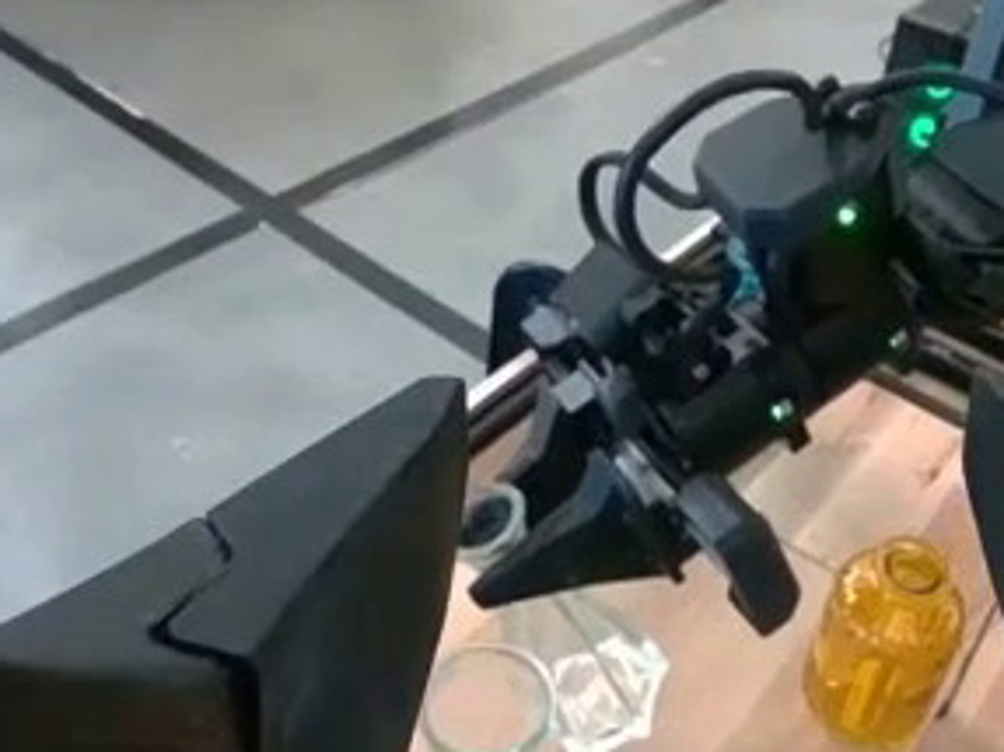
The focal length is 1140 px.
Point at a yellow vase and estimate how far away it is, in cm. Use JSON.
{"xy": [890, 631], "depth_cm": 49.5}
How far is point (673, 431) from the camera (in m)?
0.43
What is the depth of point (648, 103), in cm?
299.4
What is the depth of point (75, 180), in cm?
242.8
